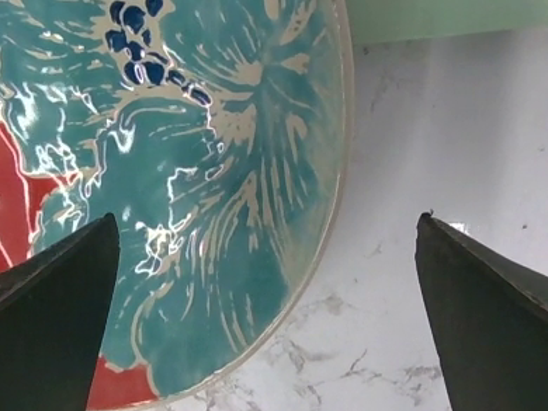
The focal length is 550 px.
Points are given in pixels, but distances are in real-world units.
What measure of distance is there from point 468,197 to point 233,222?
0.083 meters

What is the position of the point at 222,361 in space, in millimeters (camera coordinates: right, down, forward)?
(-16, 47, 173)

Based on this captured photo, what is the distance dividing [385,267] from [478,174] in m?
0.048

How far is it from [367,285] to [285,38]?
0.346 ft

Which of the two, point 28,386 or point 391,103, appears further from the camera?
point 391,103

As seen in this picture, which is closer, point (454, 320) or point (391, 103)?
point (454, 320)

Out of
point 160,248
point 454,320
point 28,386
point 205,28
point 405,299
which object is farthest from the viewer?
point 405,299

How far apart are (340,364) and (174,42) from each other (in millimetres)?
140

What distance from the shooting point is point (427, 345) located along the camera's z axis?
0.213m

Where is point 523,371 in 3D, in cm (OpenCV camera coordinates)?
(4.0, 2.6, 9.0)

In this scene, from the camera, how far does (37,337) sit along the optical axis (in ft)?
0.331

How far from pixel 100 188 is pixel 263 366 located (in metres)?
0.102

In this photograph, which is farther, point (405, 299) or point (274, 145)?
point (405, 299)

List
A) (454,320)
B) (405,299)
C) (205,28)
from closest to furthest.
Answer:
(454,320) → (205,28) → (405,299)

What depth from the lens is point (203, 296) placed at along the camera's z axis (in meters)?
0.177

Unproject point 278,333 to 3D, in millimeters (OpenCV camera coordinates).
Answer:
(2, 51, 225)

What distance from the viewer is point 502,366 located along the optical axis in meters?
0.098

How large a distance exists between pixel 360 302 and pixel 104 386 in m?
0.096

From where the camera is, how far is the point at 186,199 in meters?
0.175

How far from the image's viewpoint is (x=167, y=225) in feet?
0.587

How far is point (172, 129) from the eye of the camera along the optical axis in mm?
169

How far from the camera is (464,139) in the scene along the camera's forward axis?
185mm

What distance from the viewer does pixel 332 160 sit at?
0.471 ft
